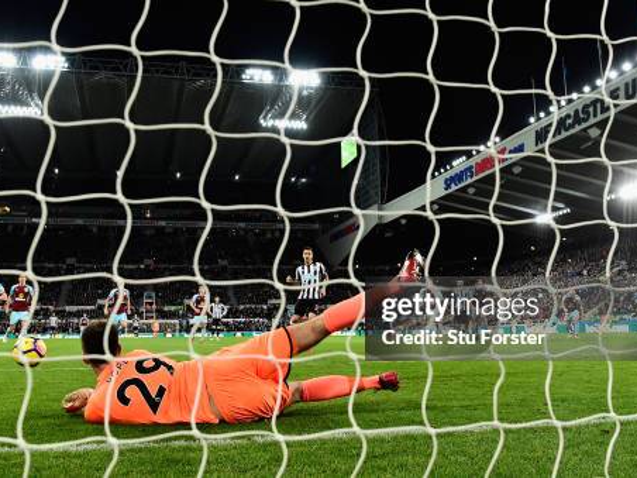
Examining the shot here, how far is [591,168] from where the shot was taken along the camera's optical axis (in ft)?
52.6

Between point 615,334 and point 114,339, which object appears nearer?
point 114,339

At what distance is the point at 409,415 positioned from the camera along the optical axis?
12.9ft

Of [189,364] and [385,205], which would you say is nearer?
[189,364]

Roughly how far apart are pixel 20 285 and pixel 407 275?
32.8 ft

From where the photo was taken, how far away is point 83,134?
79.3ft

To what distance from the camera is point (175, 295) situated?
2759cm

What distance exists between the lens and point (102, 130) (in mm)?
23571

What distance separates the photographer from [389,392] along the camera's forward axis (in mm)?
4979

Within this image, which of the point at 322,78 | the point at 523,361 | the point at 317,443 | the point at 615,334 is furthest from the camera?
the point at 322,78

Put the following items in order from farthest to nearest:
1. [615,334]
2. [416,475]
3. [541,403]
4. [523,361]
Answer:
1. [615,334]
2. [523,361]
3. [541,403]
4. [416,475]

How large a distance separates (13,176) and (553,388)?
29.9 meters

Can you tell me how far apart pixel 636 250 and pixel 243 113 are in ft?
48.1

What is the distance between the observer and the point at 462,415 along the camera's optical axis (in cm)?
397

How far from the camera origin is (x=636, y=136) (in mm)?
14536

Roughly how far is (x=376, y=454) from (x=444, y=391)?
2.46 metres

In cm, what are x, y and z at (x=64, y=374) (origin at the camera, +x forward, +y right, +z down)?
(671, -294, 156)

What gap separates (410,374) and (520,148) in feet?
30.0

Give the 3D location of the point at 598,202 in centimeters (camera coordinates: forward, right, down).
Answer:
(1889, 865, -114)

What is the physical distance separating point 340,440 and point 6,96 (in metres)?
21.3

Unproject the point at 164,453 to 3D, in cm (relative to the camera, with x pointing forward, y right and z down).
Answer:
(283, -75, 103)

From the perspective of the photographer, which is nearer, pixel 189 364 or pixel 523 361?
pixel 189 364

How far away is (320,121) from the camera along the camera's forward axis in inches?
978
